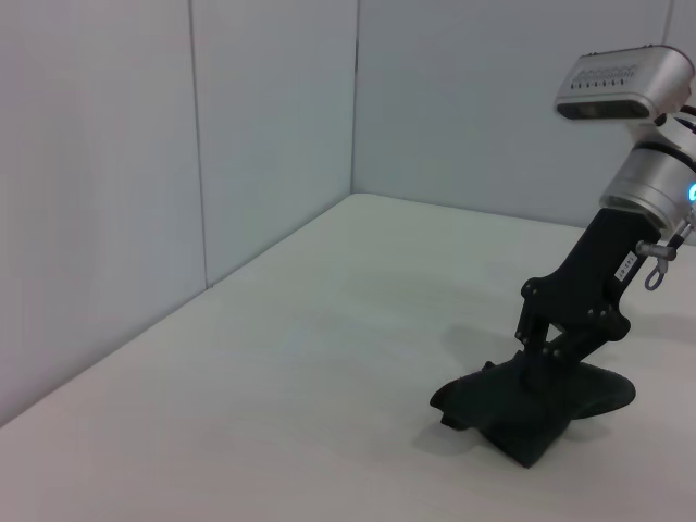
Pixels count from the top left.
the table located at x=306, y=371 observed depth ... 584 millimetres
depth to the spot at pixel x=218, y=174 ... 692 millimetres
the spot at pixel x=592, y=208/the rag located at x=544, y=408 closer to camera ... the rag located at x=544, y=408
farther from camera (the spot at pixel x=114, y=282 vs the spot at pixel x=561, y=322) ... the spot at pixel x=114, y=282
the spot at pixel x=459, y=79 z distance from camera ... 911 millimetres
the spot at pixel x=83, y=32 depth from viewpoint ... 493 millimetres
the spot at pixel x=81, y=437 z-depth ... 493 millimetres
